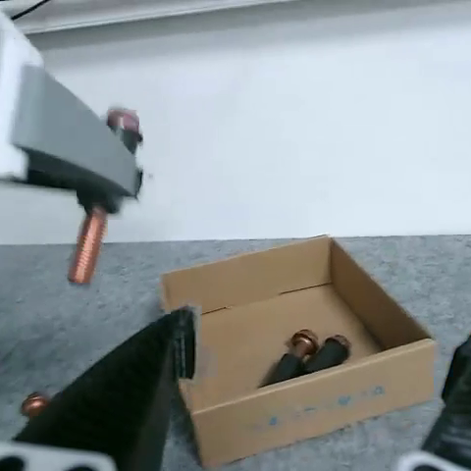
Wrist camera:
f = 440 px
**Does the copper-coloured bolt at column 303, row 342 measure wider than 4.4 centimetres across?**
no

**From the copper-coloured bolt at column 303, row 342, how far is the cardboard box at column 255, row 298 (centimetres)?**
8.0 centimetres

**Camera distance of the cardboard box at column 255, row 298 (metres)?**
0.395 metres

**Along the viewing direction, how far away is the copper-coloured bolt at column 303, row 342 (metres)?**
0.325 metres

